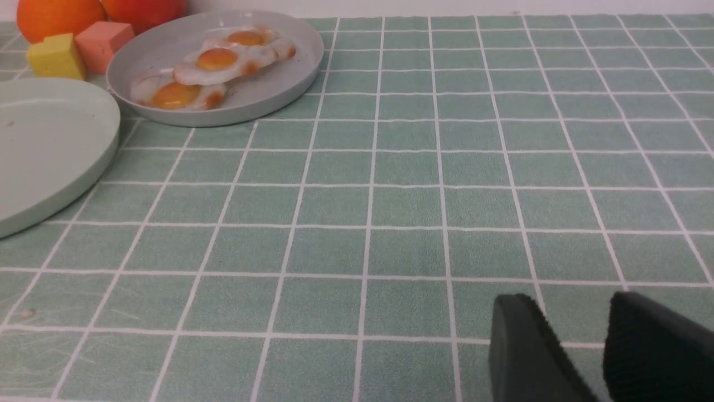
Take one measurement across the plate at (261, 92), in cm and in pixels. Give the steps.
Actual size ≈ 18.3 cm
Opposite edges: (108, 83), (323, 54)
Size in the image = √((323 - 108)² + (83 - 54)²) = 217 px
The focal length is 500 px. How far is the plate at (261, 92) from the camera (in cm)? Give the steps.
Depth = focal length × actual size / size in the image = 500 × 18.3 / 217 = 42.2 cm
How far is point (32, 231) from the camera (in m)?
0.325
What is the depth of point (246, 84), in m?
0.434
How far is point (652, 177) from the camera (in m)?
0.342
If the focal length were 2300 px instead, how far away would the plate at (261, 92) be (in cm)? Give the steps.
Depth = focal length × actual size / size in the image = 2300 × 18.3 / 217 = 194.0 cm
